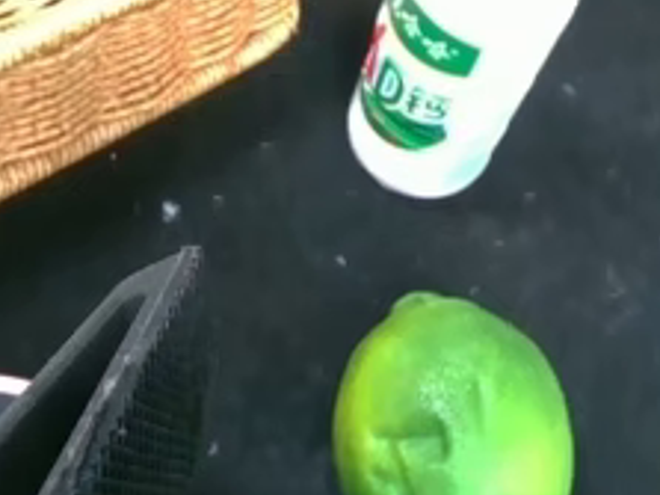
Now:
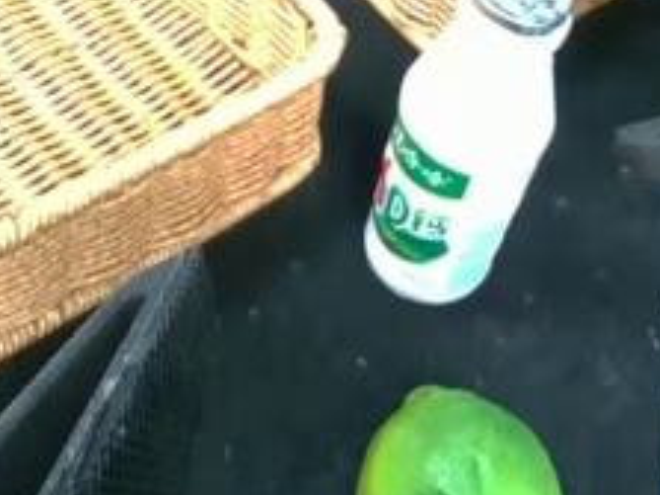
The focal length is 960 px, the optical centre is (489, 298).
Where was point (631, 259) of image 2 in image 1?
[644, 158]
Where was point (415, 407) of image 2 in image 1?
[406, 318]
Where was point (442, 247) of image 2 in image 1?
[439, 133]
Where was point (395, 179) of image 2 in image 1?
[389, 50]
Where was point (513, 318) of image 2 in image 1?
[513, 218]
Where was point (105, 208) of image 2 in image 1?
[41, 67]
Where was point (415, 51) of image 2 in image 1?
out of view
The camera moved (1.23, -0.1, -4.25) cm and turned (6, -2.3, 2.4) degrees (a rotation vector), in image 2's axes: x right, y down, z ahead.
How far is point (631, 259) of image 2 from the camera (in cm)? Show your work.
Match in image 1: (644, 158)
Lens distortion: small
Corrected for the turn = (644, 158) rotated by (-6, 2.3, -2.4) degrees = (678, 252)
Parallax in x = 678 - 631 = 47 px
Pixels from centre = 678 - 489 = 189 px
Depth = (focal length × move right - pixels from centre × move ahead) / parallax = (960 × 1.23 - 189 × (-4.25)) / 47 = (1180.8 - (-803.25)) / 47 = 1984.05 / 47 = 42.2 cm
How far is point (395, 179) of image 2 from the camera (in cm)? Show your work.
Match in image 1: (389, 50)
Lens distortion: small
Corrected for the turn = (389, 50) rotated by (-6, 2.3, -2.4) degrees = (422, 159)
Parallax in x = 422 - 395 = 27 px
Pixels from centre = 422 - 489 = -67 px
Depth = (focal length × move right - pixels from centre × move ahead) / parallax = (960 × 1.23 - (-67) × (-4.25)) / 27 = (1180.8 - 284.75) / 27 = 896.05 / 27 = 33.2 cm
